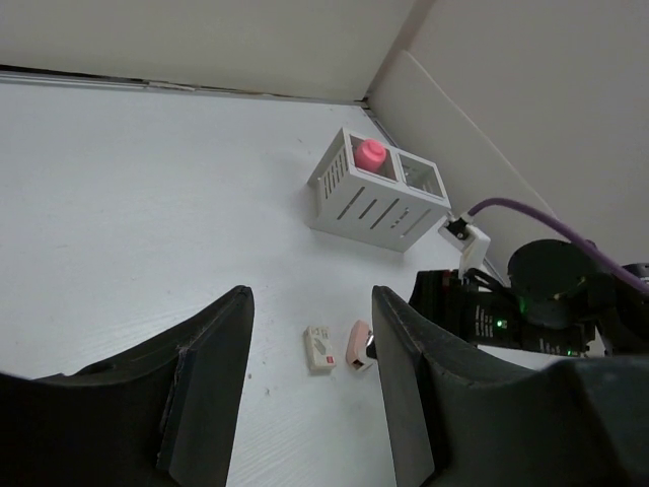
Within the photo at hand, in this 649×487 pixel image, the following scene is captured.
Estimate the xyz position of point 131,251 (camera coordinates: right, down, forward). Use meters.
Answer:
(-0.234, 0.002, 0.471)

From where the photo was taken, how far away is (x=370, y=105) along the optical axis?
1046mm

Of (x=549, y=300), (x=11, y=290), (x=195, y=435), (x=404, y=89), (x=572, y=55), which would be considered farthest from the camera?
(x=404, y=89)

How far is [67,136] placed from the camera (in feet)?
1.713

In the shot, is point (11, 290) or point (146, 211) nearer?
point (11, 290)

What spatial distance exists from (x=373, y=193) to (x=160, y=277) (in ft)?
1.032

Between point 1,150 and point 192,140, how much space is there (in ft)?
0.799

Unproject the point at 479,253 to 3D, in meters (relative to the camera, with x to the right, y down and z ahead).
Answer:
(0.159, 0.004, 0.415)

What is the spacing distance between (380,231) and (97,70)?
51.8 centimetres

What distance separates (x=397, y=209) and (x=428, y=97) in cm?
43.4

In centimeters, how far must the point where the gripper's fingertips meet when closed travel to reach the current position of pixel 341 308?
43.1

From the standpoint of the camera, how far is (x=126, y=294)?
1.437ft

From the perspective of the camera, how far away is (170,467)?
0.074 m

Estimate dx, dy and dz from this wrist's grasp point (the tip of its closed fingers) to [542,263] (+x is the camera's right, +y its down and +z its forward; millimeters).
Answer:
(183, -5, 176)

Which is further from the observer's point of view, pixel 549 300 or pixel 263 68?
pixel 263 68

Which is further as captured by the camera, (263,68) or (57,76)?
(263,68)

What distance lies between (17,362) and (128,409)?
1.300 ft

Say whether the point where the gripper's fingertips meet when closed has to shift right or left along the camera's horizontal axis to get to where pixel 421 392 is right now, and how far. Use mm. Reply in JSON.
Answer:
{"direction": "right", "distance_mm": 23}

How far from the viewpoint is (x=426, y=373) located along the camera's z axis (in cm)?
7.0

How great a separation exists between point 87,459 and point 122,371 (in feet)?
0.062

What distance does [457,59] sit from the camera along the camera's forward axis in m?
0.851

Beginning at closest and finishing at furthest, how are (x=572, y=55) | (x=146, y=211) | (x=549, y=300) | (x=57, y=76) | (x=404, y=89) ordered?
(x=549, y=300) < (x=146, y=211) < (x=57, y=76) < (x=572, y=55) < (x=404, y=89)

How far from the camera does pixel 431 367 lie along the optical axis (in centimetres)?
7.2

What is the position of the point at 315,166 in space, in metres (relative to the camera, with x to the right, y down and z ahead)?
(-0.020, -0.140, 0.676)

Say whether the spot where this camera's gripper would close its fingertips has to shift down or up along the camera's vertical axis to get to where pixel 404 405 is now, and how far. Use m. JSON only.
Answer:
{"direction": "down", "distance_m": 0.019}

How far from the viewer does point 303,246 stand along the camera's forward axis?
611mm

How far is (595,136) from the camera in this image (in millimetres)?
697
